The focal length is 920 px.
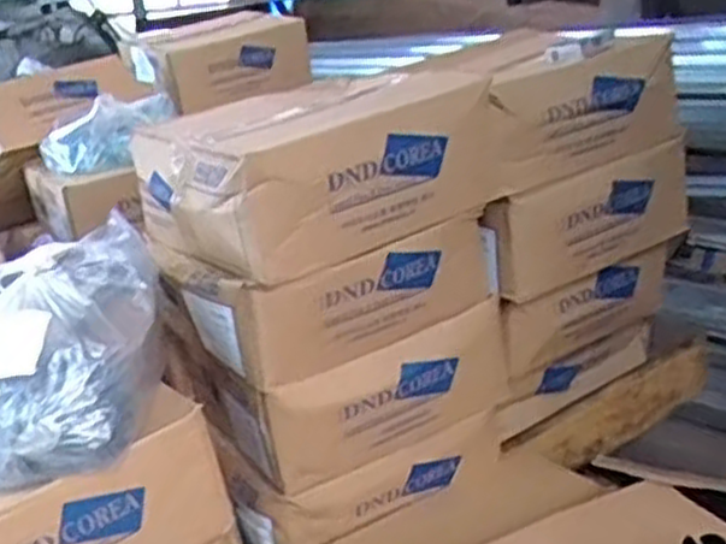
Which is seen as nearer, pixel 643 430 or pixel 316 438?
pixel 316 438

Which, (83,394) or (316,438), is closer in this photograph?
(83,394)

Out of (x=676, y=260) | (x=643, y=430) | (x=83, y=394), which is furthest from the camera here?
(x=676, y=260)

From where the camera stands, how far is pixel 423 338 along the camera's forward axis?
103.8 centimetres

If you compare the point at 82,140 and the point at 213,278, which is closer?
the point at 213,278

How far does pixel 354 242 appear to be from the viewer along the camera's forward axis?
937 mm

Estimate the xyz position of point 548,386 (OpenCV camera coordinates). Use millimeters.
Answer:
(254, 158, 1284)

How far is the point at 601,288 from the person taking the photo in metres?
1.216

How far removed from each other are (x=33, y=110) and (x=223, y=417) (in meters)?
0.855

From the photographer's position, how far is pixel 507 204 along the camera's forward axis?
1085mm

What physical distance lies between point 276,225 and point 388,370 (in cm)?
22.1

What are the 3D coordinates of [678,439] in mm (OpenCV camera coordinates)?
(491, 262, 1466)

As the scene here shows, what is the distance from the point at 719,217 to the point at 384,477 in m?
1.525

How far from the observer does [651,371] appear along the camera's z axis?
1.402 m

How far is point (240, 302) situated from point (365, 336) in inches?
5.58

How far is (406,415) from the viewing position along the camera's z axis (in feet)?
3.422

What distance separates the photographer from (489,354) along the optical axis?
1.144 metres

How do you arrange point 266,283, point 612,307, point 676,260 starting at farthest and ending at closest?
1. point 676,260
2. point 612,307
3. point 266,283

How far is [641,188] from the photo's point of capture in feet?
3.874

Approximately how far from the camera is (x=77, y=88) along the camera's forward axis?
1.726m

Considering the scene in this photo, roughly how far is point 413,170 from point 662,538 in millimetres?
457

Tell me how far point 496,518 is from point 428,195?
40.6 cm

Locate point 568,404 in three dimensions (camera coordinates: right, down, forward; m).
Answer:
(0.288, 0.186, 1.308)
